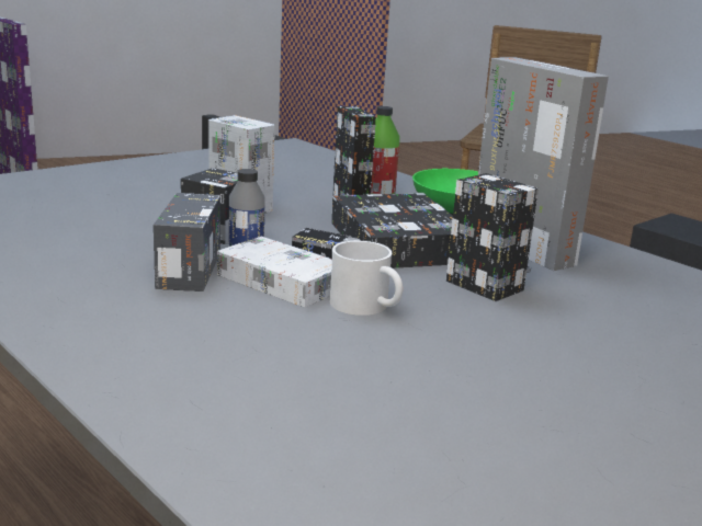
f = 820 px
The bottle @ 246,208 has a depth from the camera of 48.1 inches.
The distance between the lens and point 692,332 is 42.9 inches.
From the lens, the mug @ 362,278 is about 41.9 inches away.
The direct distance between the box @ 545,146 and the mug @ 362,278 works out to 15.6 inches.
